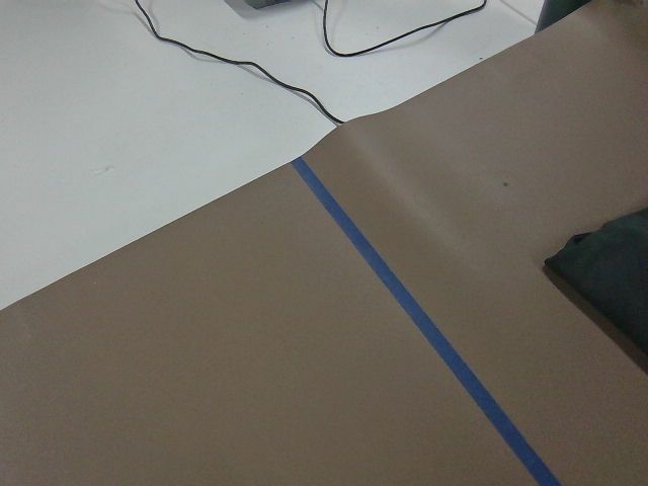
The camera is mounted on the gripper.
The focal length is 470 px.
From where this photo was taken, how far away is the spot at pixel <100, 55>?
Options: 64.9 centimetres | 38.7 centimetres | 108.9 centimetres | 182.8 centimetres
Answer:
64.9 centimetres
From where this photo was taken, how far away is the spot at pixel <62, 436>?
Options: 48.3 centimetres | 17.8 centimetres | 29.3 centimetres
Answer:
29.3 centimetres
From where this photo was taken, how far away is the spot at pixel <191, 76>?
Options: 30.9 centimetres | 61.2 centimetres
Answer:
61.2 centimetres
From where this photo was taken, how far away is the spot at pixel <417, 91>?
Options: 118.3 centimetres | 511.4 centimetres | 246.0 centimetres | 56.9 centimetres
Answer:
56.9 centimetres
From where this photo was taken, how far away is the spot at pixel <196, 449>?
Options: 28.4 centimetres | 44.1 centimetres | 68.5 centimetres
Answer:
28.4 centimetres
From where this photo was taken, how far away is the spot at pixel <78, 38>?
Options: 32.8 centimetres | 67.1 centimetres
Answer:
67.1 centimetres
